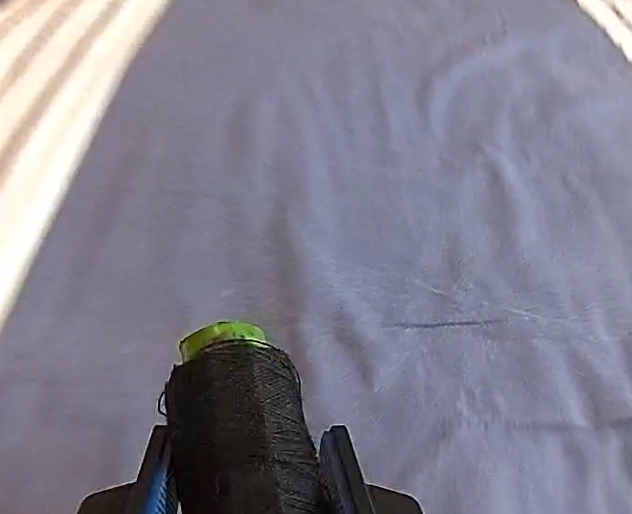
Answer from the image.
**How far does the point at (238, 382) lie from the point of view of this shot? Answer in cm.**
11.2

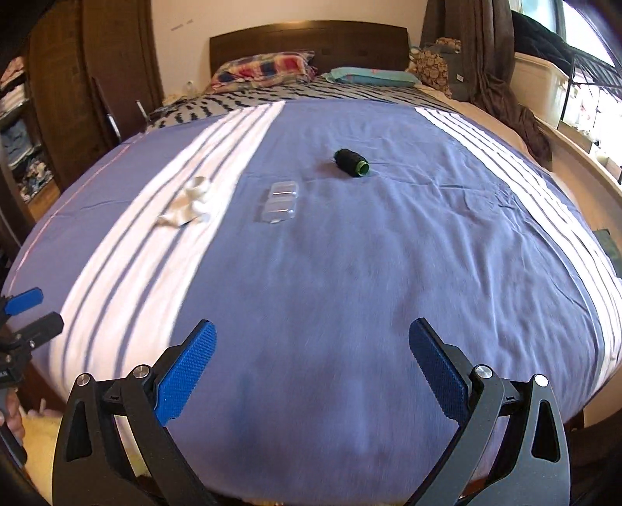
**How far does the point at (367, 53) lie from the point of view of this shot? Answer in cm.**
120.7

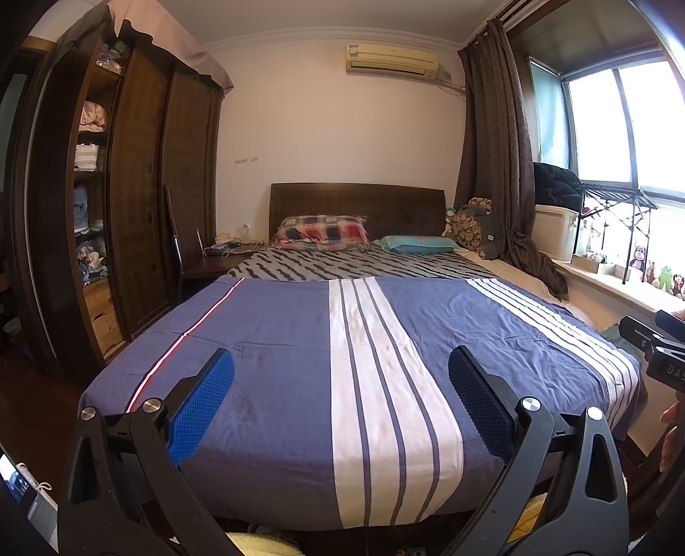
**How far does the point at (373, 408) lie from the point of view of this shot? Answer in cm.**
40.6

